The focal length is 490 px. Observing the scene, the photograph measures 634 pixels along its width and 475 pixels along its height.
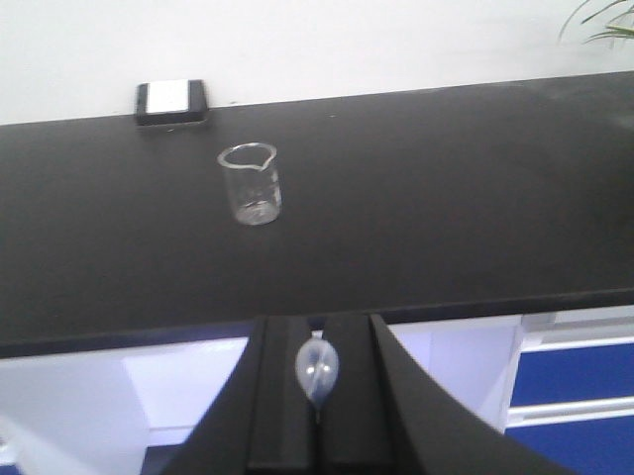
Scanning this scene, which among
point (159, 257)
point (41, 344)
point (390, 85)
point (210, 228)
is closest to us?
point (41, 344)

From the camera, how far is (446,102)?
1054 millimetres

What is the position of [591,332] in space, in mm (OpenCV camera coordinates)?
(326, 132, 587)

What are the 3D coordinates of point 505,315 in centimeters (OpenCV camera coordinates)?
(20.4, 10.1, 53.3)

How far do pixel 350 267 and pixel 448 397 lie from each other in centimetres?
50.6

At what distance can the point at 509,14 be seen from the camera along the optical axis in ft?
3.528

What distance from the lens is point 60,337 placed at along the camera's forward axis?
52.8 centimetres

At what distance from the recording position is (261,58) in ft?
3.592

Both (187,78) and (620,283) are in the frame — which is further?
(187,78)

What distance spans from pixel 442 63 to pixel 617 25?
1.284ft

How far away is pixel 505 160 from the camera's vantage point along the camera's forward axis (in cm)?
79.9

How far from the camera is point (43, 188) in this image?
2.742 ft

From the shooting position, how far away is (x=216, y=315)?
1.760 feet

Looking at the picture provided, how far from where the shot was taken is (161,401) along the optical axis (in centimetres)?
130.2

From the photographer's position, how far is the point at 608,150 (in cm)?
80.4

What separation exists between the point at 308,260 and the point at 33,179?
0.570m

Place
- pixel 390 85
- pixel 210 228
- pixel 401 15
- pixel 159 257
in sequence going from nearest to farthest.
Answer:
pixel 159 257, pixel 210 228, pixel 401 15, pixel 390 85

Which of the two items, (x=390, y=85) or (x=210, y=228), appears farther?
(x=390, y=85)

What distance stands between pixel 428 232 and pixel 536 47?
0.719m

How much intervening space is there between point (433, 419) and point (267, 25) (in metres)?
1.088

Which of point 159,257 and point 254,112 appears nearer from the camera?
point 159,257

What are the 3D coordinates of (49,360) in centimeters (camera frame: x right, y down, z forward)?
(-29.3, 15.2, 54.1)

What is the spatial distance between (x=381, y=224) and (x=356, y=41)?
584mm
